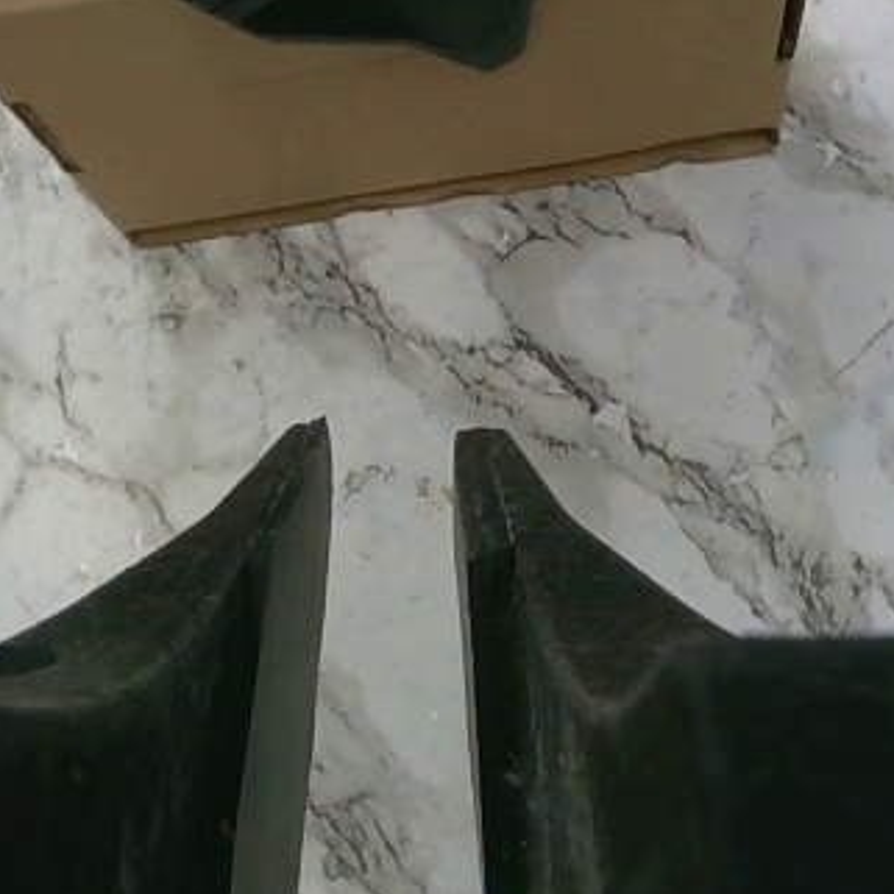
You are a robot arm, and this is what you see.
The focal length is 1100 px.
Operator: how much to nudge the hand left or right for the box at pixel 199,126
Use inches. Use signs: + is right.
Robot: -1.9
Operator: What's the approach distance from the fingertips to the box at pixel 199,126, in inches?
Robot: 4.7
